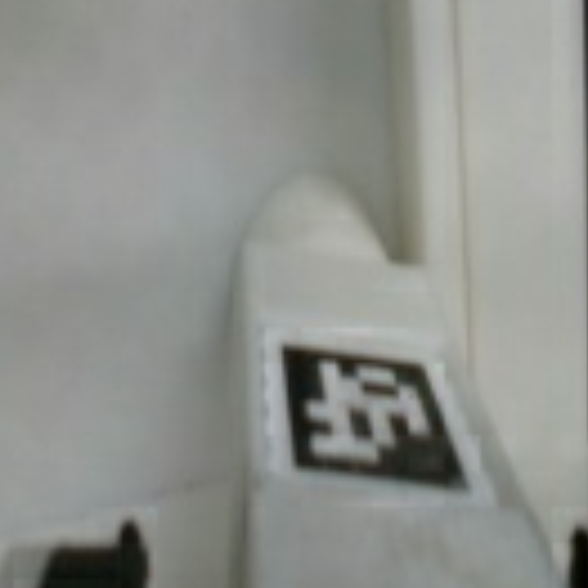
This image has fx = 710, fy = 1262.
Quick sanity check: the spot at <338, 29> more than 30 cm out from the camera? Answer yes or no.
no
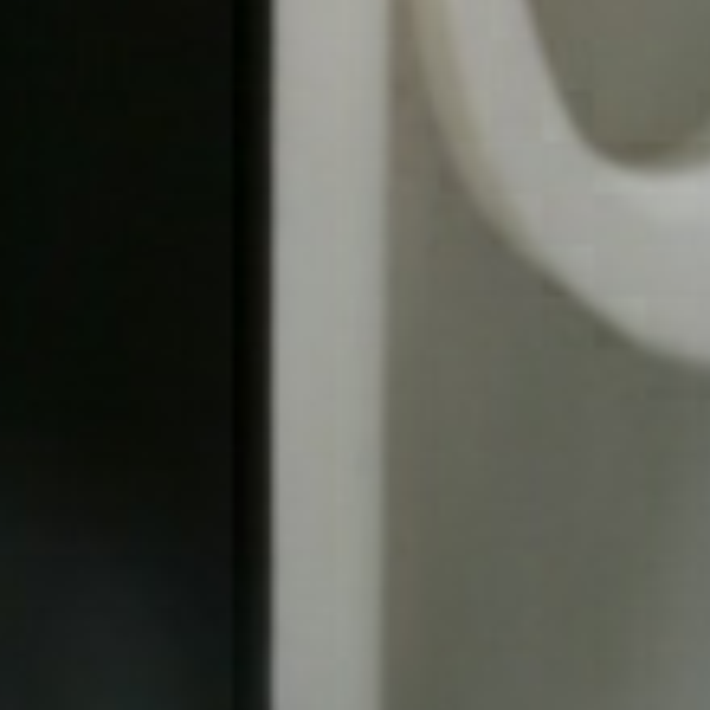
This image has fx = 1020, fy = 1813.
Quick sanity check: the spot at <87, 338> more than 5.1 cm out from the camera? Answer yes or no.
yes
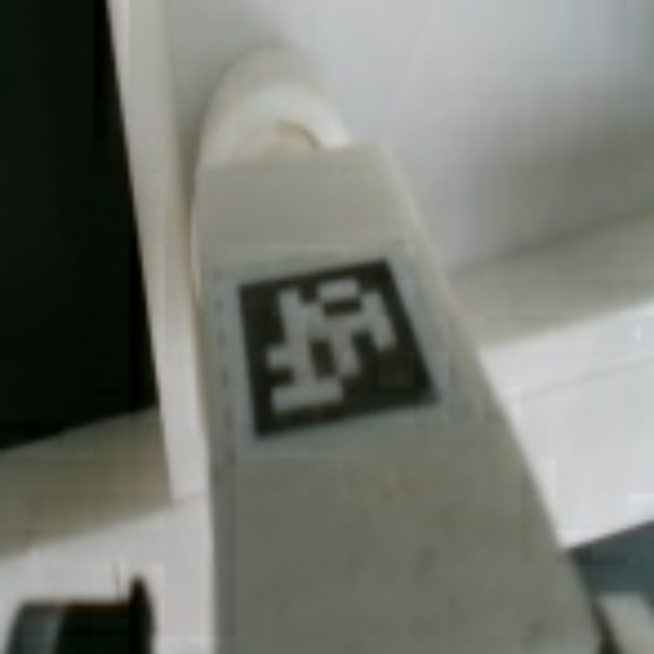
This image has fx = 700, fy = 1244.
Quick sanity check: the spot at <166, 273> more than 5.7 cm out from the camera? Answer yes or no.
yes
